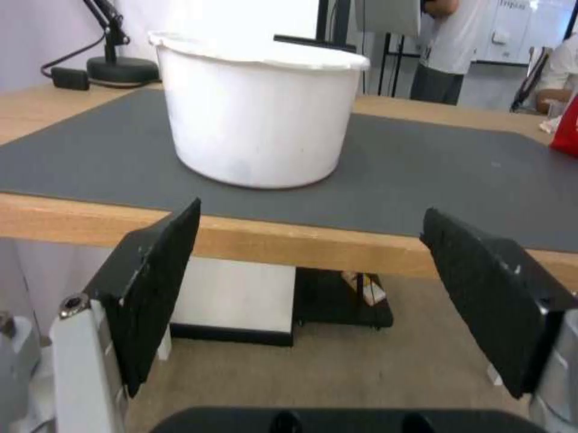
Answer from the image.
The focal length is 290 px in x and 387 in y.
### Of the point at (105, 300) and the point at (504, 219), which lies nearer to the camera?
the point at (105, 300)

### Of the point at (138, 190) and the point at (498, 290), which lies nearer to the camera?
the point at (498, 290)

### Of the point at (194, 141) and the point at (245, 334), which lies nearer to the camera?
the point at (194, 141)

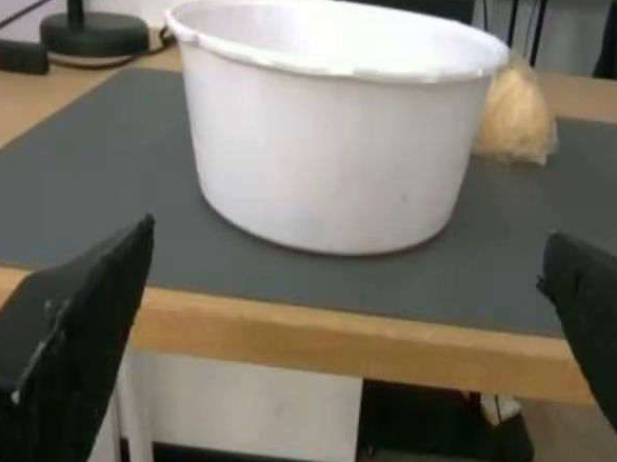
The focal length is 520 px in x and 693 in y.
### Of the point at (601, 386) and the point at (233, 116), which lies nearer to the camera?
the point at (601, 386)

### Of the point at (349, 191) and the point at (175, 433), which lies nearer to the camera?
the point at (349, 191)

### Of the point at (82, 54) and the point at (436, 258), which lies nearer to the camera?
the point at (436, 258)

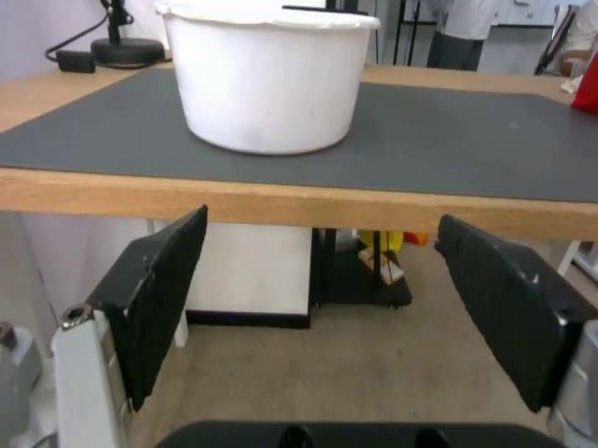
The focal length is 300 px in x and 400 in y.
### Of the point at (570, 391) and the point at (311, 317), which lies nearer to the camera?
the point at (570, 391)

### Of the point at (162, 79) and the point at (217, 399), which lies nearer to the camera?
the point at (162, 79)

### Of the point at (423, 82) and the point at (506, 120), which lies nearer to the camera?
the point at (506, 120)

